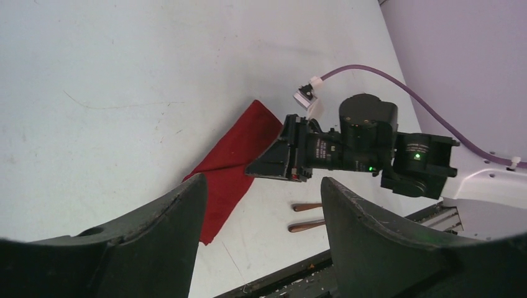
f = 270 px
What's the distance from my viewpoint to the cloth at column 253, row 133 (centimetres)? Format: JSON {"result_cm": 47.8}
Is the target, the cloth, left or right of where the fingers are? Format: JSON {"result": "left"}
